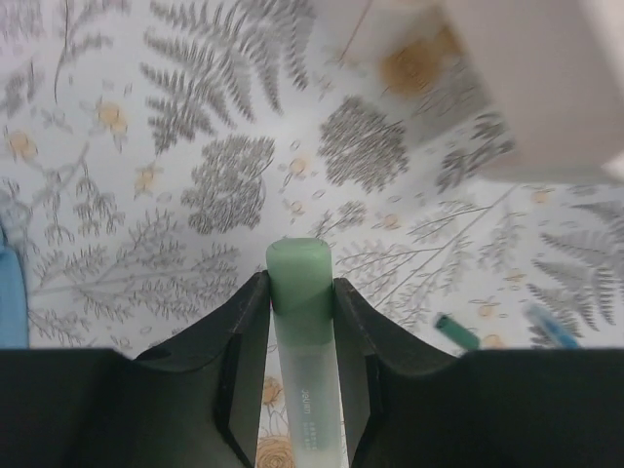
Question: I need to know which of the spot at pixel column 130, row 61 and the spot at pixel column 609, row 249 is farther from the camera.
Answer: spot at pixel column 609, row 249

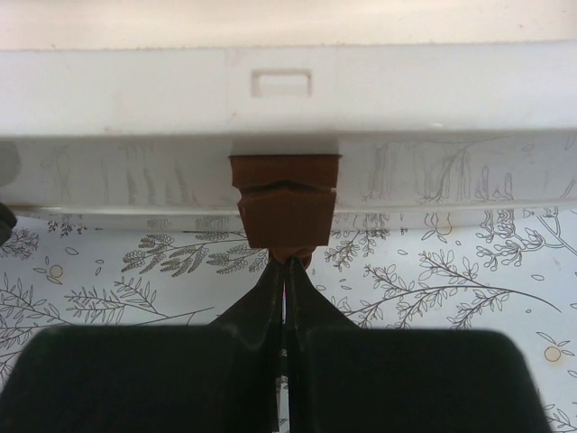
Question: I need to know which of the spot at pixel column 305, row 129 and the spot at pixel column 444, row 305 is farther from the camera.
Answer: spot at pixel column 444, row 305

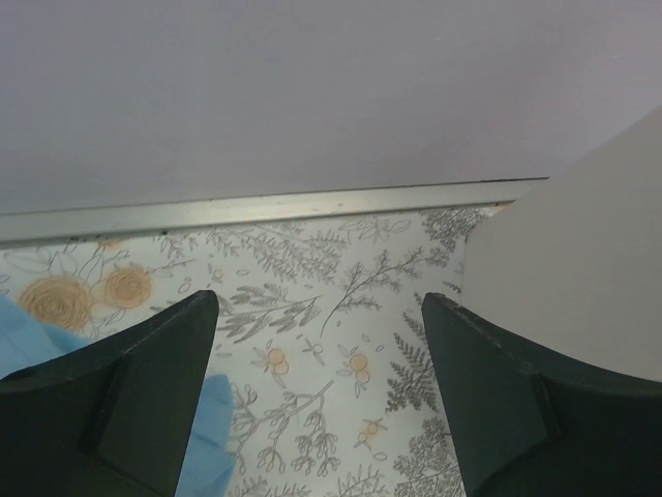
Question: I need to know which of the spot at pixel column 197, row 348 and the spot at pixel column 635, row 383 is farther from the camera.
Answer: spot at pixel column 197, row 348

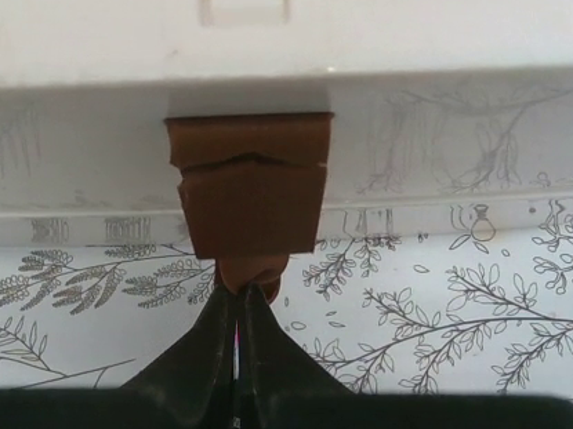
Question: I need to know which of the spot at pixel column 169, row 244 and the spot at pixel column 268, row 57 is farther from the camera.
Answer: spot at pixel column 169, row 244

